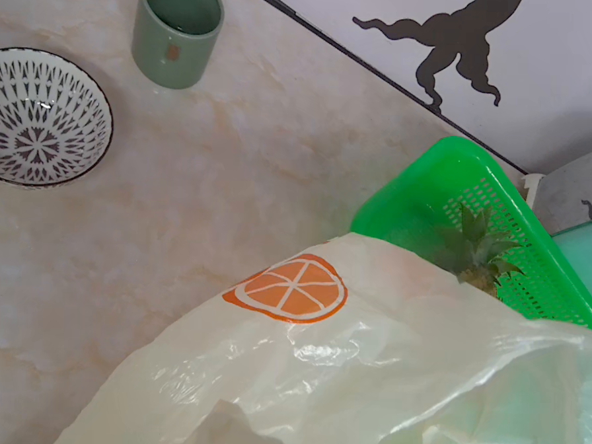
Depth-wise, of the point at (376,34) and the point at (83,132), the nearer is the point at (83,132).
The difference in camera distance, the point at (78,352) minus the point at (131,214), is -2.3 inches.
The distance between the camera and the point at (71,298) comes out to 14.7 inches.
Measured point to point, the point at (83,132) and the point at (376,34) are 16.8 inches apart.
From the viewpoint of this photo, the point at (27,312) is 14.0 inches away.
